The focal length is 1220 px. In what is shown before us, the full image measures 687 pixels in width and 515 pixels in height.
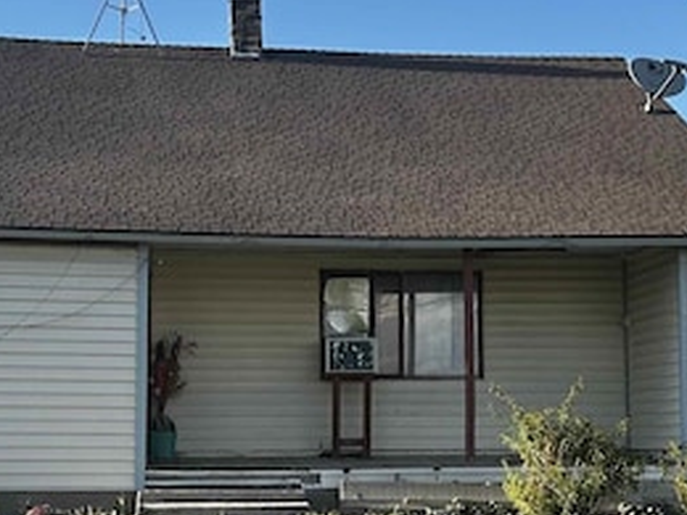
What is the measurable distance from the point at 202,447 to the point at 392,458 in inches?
84.4

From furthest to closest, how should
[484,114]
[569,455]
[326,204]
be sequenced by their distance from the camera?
[484,114] → [326,204] → [569,455]

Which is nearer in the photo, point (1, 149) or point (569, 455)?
point (569, 455)

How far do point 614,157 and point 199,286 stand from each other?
16.6 ft

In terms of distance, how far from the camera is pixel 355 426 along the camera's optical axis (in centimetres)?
1378

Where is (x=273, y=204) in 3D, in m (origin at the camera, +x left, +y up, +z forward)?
(0.71, 0.53, 12.40)

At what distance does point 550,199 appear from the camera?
1302 centimetres

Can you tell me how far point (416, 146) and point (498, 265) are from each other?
1684 mm

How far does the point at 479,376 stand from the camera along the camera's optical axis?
45.9 ft

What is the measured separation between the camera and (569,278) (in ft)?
46.8

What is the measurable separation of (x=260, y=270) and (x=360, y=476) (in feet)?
10.3

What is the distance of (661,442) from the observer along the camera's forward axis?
1291 cm

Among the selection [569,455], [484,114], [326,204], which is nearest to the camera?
[569,455]

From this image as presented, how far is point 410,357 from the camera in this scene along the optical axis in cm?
1393

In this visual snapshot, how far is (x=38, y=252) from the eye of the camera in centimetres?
1164

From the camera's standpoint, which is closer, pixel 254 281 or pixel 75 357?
pixel 75 357

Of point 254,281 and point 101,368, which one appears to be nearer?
point 101,368

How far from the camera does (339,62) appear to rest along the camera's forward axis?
16.3 meters

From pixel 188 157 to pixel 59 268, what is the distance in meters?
2.35

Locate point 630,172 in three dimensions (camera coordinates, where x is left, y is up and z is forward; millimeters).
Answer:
(-3256, 953, 13877)

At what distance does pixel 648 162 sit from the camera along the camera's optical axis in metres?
14.2

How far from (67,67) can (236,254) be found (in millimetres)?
3621

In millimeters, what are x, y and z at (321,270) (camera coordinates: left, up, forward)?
(258, -157, 13926)
